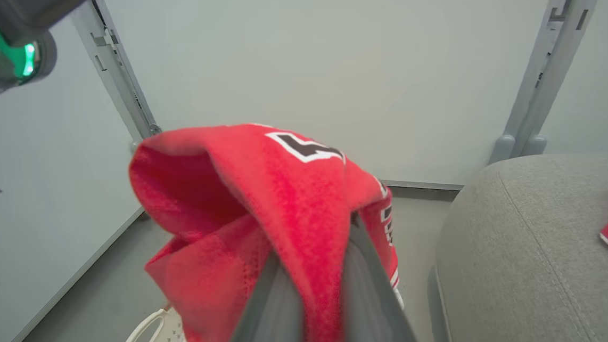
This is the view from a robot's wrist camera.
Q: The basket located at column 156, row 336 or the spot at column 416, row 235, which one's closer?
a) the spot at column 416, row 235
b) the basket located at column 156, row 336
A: b
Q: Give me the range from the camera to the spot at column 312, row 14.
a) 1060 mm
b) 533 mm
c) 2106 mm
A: b
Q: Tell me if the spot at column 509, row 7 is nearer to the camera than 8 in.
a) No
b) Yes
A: a
